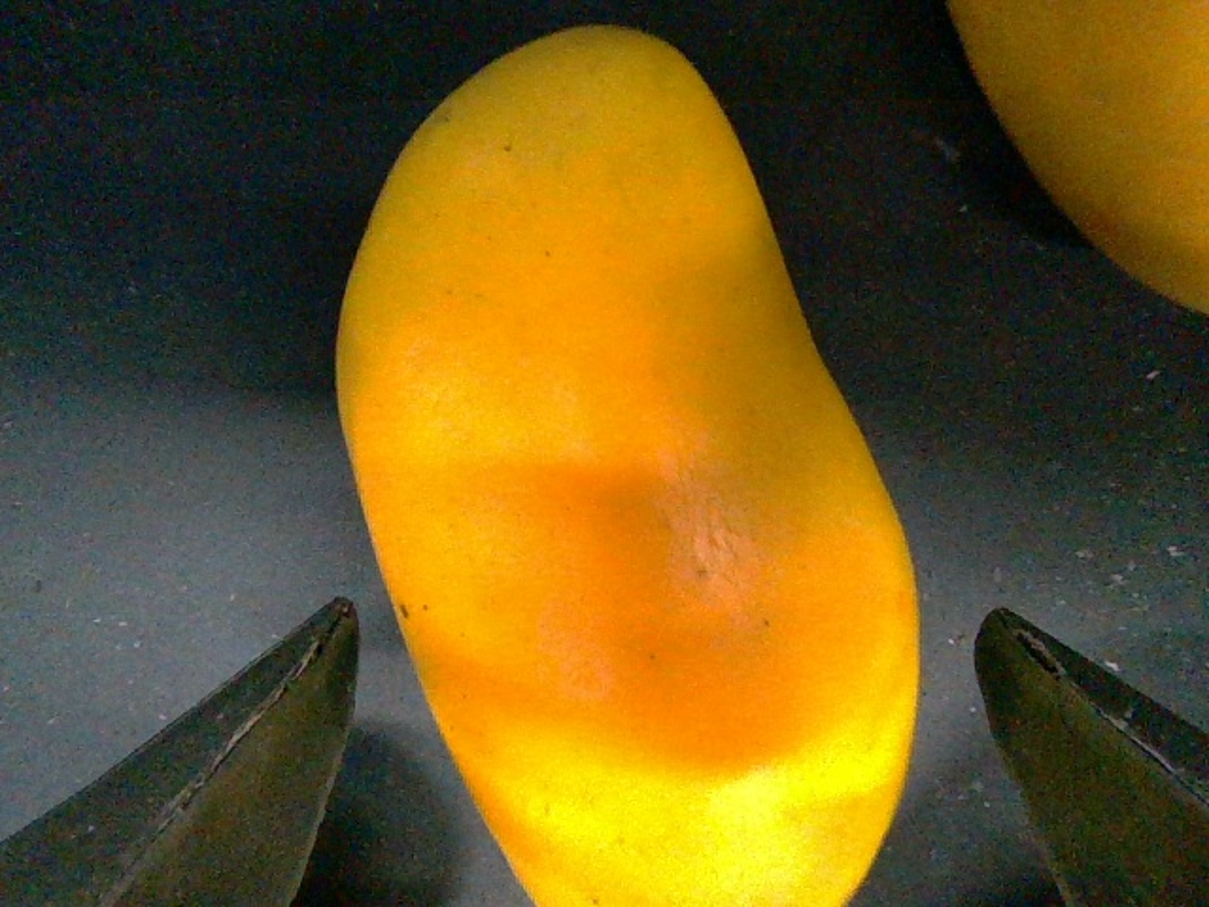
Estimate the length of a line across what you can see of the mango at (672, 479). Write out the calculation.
Real span ~ 5.7 cm
Edge pixels: (390, 597), (847, 407)
Span in pixels = sqrt((847 - 390)**2 + (597 - 407)**2) = 495 px
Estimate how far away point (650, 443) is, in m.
0.075
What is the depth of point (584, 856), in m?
0.080
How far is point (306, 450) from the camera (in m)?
0.115
